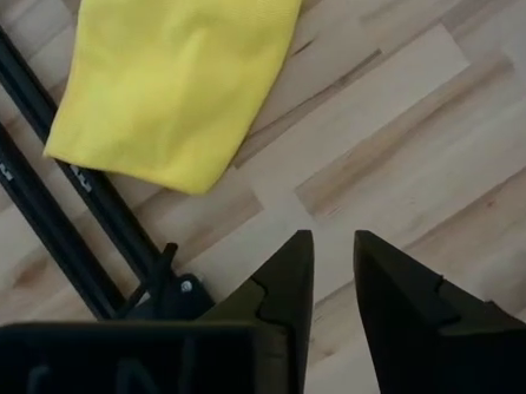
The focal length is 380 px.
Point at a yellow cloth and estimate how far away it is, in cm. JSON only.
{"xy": [184, 70], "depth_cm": 30.2}
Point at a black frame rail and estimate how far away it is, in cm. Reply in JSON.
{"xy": [25, 194], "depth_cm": 33.9}
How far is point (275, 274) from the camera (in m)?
0.077
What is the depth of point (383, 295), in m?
0.078
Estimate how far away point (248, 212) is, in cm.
33.5
